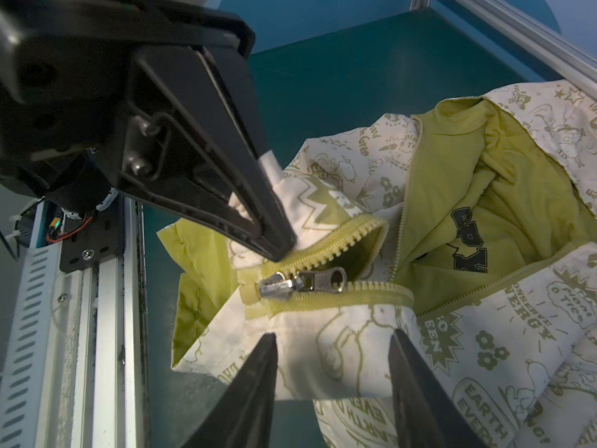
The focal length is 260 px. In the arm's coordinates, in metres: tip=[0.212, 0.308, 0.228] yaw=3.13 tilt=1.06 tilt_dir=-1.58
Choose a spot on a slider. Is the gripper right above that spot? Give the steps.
Slider: at (299, 281)
Where the gripper would land: (324, 349)
Error right in the picture ~ -0.010 m
Error up in the picture ~ 0.023 m
Picture right, in the arm's axes = (cos(yaw), sin(yaw)) = (cos(3.13), sin(3.13)) = (-1.000, 0.012)
Picture up, in the arm's axes = (-sin(yaw), cos(yaw)) = (-0.012, -1.000)
Move = error right * picture right + error up * picture up = -0.010 * (-1.000, 0.012) + 0.023 * (-0.012, -1.000) = (0.010, -0.023) m
Goal = tip + move = (0.212, 0.308) + (0.010, -0.023) = (0.222, 0.285) m
Length of the move = sqrt(0.010**2 + (-0.023)**2) = 0.025 m
Lined up (within 0.02 m)? 0.025 >= 0.02, so no
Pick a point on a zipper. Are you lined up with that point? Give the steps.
Zipper: at (332, 233)
Where the gripper would land: (324, 349)
Error right in the picture ~ 0.003 m
Error up in the picture ~ 0.037 m
Picture right, in the arm's axes = (cos(yaw), sin(yaw)) = (cos(3.13), sin(3.13)) = (-1.000, 0.012)
Picture up, in the arm's axes = (-sin(yaw), cos(yaw)) = (-0.012, -1.000)
Move = error right * picture right + error up * picture up = 0.003 * (-1.000, 0.012) + 0.037 * (-0.012, -1.000) = (-0.003, -0.037) m
Goal = tip + move = (0.212, 0.308) + (-0.003, -0.037) = (0.209, 0.271) m
Length of the move = sqrt((-0.003)**2 + (-0.037)**2) = 0.037 m
Lined up (within 0.02 m)? 0.037 >= 0.02, so no
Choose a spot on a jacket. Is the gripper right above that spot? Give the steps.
Jacket: at (518, 345)
Where the gripper would land: (324, 349)
Error right in the picture ~ 0.184 m
Error up in the picture ~ 0.016 m
Picture right, in the arm's axes = (cos(yaw), sin(yaw)) = (cos(3.13), sin(3.13)) = (-1.000, 0.012)
Picture up, in the arm's axes = (-sin(yaw), cos(yaw)) = (-0.012, -1.000)
Move = error right * picture right + error up * picture up = 0.184 * (-1.000, 0.012) + 0.016 * (-0.012, -1.000) = (-0.184, -0.014) m
Goal = tip + move = (0.212, 0.308) + (-0.184, -0.014) = (0.028, 0.294) m
Length of the move = sqrt((-0.184)**2 + (-0.014)**2) = 0.185 m
Lined up (within 0.02 m)? 0.185 >= 0.02, so no
